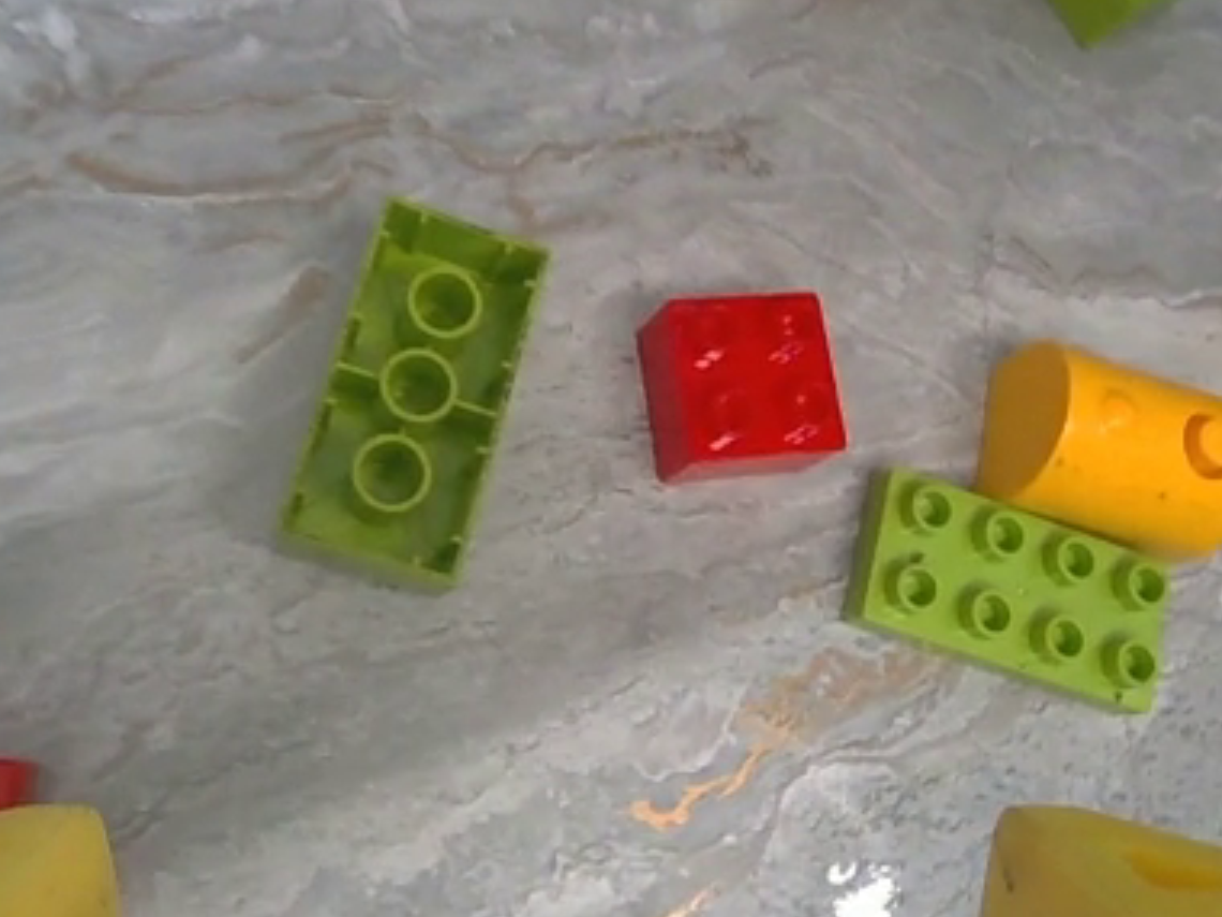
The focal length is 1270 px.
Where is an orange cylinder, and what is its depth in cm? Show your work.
Position in the image: (1104, 448)
Edge pixels: (1094, 530), (1145, 374)
Size in the image = √((1145 - 1094)² + (530 - 374)²) = 164 px
Physical size ≈ 3.2 cm
Distance = focal length · physical size / size in the image = 1270 · 3.2 / 164 = 24.8 cm
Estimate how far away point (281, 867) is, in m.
0.212
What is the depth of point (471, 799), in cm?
22.2
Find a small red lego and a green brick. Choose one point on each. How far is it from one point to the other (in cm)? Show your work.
Small red lego: pixel (741, 371), depth ≈ 23.6 cm
Green brick: pixel (390, 484), depth ≈ 21.8 cm
Difference across the image ≈ 6.6 cm
Depth difference = 23.6 - 21.8 = 1.8 cm
Distance = √(difference across the image² + depth difference²) = √(6.6² + 1.8²) = 6.8 cm
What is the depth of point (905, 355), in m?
0.265
